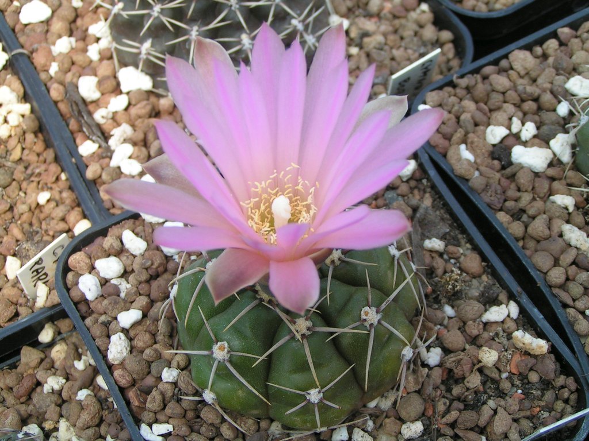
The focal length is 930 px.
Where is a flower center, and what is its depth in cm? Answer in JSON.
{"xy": [279, 202], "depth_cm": 15.9}
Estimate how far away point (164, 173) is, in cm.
16.3
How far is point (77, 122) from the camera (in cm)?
24.9
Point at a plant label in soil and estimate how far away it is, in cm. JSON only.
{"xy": [42, 266], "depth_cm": 22.2}
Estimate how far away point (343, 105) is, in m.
0.158
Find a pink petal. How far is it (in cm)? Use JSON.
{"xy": [291, 105], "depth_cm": 15.9}
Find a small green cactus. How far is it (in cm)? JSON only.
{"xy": [303, 346], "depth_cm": 16.9}
